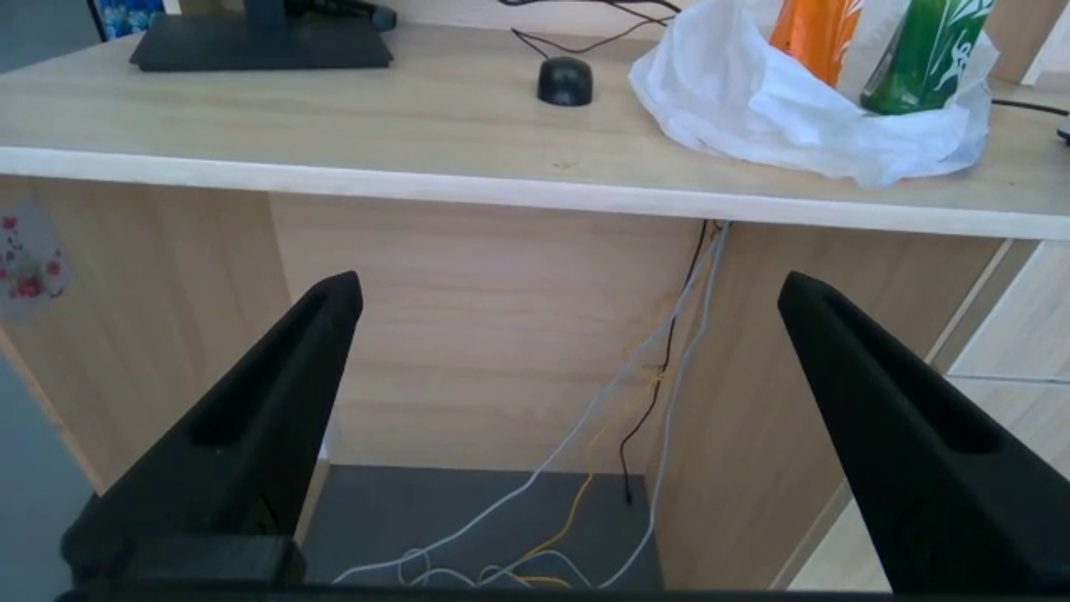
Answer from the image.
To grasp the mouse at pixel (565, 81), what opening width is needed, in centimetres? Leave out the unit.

4.9

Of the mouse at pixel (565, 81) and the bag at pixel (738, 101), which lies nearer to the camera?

bag

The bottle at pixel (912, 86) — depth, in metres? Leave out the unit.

0.453

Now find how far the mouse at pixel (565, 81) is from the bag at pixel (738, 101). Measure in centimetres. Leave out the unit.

17.6

